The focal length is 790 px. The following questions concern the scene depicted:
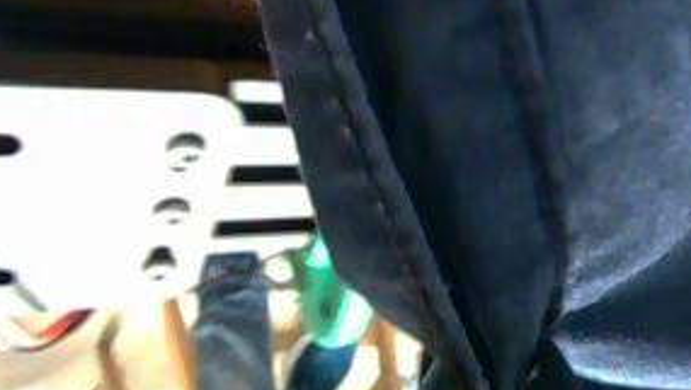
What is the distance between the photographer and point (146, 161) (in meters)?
0.162

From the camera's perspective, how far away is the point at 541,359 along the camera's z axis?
8.5 centimetres

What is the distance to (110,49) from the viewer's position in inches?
6.75

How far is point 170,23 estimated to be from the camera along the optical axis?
17.3 cm

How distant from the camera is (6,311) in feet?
0.535

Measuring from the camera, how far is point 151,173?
163mm

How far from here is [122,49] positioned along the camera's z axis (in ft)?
0.565

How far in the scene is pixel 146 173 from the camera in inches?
6.43
